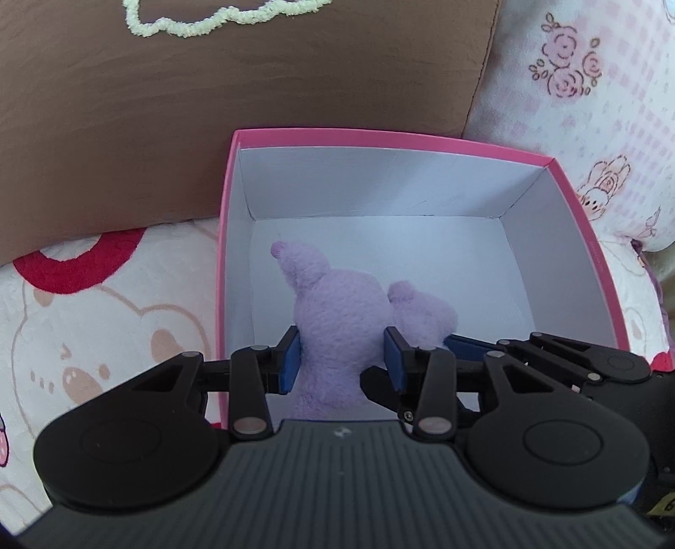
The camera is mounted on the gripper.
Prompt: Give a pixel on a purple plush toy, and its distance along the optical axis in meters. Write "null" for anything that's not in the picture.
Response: x=342, y=325, 0.135 metres

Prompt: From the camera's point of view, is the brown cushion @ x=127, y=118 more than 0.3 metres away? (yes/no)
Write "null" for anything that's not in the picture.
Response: no

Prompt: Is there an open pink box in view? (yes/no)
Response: yes

